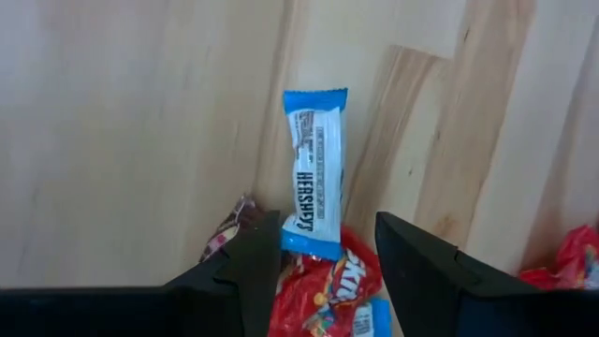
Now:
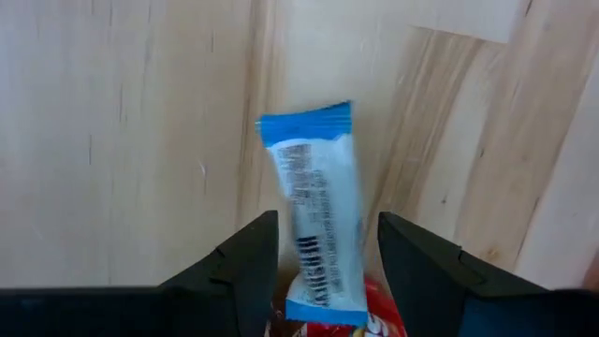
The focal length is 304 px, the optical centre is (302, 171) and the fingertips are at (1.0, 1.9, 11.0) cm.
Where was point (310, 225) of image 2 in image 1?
[308, 164]
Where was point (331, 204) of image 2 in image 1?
[325, 152]
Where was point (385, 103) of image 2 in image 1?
[367, 93]
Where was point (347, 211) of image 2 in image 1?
[336, 159]
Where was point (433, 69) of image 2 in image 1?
[401, 73]
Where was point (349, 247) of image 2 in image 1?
[334, 185]
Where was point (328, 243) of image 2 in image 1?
[319, 179]
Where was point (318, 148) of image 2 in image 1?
[320, 115]
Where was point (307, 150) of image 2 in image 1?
[313, 114]
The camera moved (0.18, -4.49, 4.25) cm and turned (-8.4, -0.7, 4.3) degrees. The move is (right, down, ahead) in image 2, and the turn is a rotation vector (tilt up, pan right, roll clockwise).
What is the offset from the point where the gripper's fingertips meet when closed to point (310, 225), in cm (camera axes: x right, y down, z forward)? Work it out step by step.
Match in image 1: (308, 164)
Lens distortion: small
Corrected for the turn = (308, 164) rotated by (8.4, 0.7, -4.3) degrees = (310, 118)
Parallax in y = 118 − 225 = -107 px
Pixels from centre = 118 − 171 = -53 px
Depth = (focal length × move down − pixels from centre × move ahead) ÷ parallax = (304 × (-4.49) − (-53) × 4.25) ÷ (-107) = (-1364.96 − (-225.25)) ÷ (-107) = -1139.71 ÷ (-107) = 10.7 cm
Right of the camera = (x − centre x) × depth ÷ focal length = (310 − 302) × 10.7 ÷ 304 = 0.3 cm
Down from the camera = (y − centre y) × depth ÷ focal length = (225 − 171) × 10.7 ÷ 304 = 1.9 cm
From the fingertips = (right, down, depth) − fingertips = (0.3, 1.9, 10.7) − (1.0, 1.9, 11.0) = (-0.7, 0.0, -0.3) cm
If I closed now, would that point be between the fingertips? yes
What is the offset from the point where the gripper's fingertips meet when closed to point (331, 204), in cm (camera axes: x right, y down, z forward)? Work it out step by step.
Match in image 1: (325, 152)
Lens distortion: small
Corrected for the turn = (325, 152) rotated by (8.4, 0.7, -4.3) degrees = (326, 105)
Parallax in y = 105 − 204 = -99 px
Pixels from centre = 105 − 171 = -66 px
Depth = (focal length × move down − pixels from centre × move ahead) ÷ parallax = (304 × (-4.49) − (-66) × 4.25) ÷ (-99) = (-1364.96 − (-280.5)) ÷ (-99) = -1084.46 ÷ (-99) = 11.0 cm
Right of the camera = (x − centre x) × depth ÷ focal length = (331 − 302) × 11.0 ÷ 304 = 1.0 cm
Down from the camera = (y − centre y) × depth ÷ focal length = (204 − 171) × 11.0 ÷ 304 = 1.2 cm
From the fingertips = (right, down, depth) − fingertips = (1.0, 1.2, 11.0) − (1.0, 1.9, 11.0) = (0.0, -0.7, 0.0) cm
If I closed now, would that point be between the fingertips? yes
